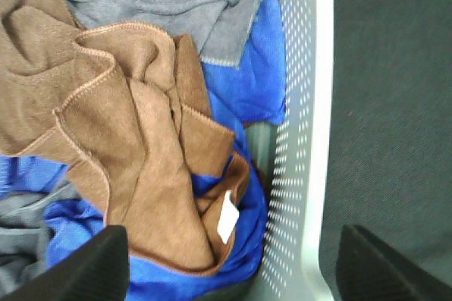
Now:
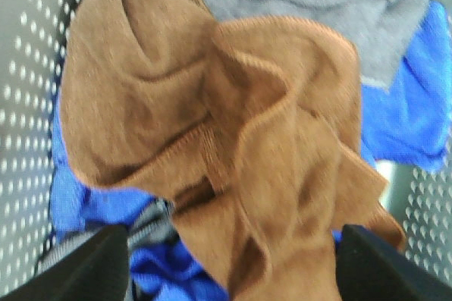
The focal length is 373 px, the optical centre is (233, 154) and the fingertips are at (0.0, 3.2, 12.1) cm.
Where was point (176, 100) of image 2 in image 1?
[52, 87]
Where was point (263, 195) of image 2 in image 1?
[97, 137]
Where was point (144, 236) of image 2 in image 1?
[57, 195]
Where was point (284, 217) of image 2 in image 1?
[122, 154]
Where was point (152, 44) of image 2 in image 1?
[31, 52]
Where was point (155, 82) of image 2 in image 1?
[33, 76]
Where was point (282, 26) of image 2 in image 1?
[126, 28]
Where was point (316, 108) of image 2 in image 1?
[151, 80]
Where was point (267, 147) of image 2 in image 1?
[94, 103]
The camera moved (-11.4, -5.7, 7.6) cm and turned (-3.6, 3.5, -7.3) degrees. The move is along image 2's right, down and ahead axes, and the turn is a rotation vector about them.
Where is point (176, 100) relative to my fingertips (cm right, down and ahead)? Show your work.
Match in image 1: (52, 87)
Lens distortion: small
With the camera's turn undone = (52, 87) rotated by (3.6, -3.5, 7.3) degrees = (32, 35)
Disparity in x = 32 - 176 = -144 px
Pixels from centre = 32 - 233 = -201 px
Depth = (focal length * move right - pixels from centre * move ahead) / disparity = (373 * (-11.4) - (-201) * 7.6) / (-144) = (-4252.2 - (-1527.6)) / (-144) = -2724.6 / (-144) = 18.9 cm
Right of the camera = (x - centre x) * depth / focal length = (176 - 233) * 18.9 / 373 = -2.9 cm
Down from the camera = (y - centre y) * depth / focal length = (100 - 154) * 18.9 / 373 = -2.7 cm
From the fingertips = (right, down, depth) - fingertips = (-2.9, -2.7, 18.9) - (0.0, 3.2, 12.1) = (-2.9, -5.9, 6.8) cm
Between the fingers? no
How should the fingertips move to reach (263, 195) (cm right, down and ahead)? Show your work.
Match in image 1: (97, 137)
Lens distortion: small
With the camera's turn undone = (97, 137) rotated by (3.6, -3.5, 7.3) degrees = (75, 94)
Disparity in x = 75 - 263 = -188 px
Pixels from centre = 75 - 233 = -158 px
Depth = (focal length * move right - pixels from centre * move ahead) / disparity = (373 * (-11.4) - (-158) * 7.6) / (-188) = (-4252.2 - (-1200.8)) / (-188) = -3051.4 / (-188) = 16.2 cm
Right of the camera = (x - centre x) * depth / focal length = (263 - 233) * 16.2 / 373 = 1.3 cm
Down from the camera = (y - centre y) * depth / focal length = (195 - 154) * 16.2 / 373 = 1.8 cm
From the fingertips = (right, down, depth) - fingertips = (1.3, 1.8, 16.2) - (0.0, 3.2, 12.1) = (1.3, -1.4, 4.1) cm
Between the fingers? no
